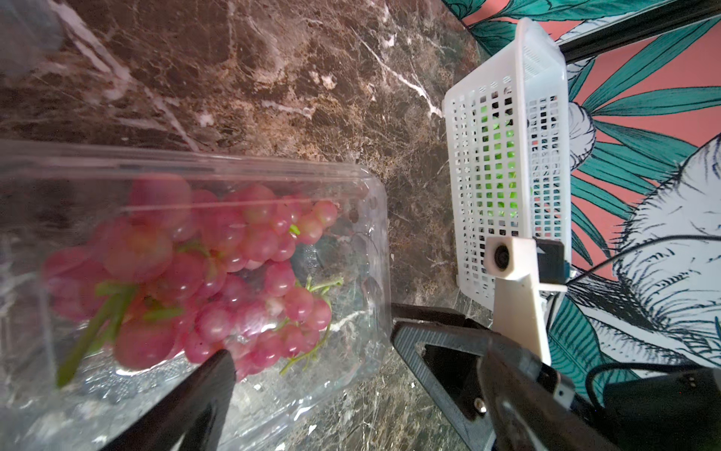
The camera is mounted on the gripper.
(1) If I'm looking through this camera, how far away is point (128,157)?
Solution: The depth is 13.3 centimeters.
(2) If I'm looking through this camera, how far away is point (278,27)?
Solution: The depth is 18.9 centimeters.
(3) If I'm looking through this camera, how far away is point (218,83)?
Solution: The depth is 16.2 centimeters.
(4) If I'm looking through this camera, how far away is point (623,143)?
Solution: The depth is 45.0 centimeters.
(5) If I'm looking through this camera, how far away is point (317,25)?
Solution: The depth is 21.2 centimeters.
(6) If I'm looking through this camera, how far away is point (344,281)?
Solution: The depth is 23.4 centimeters.
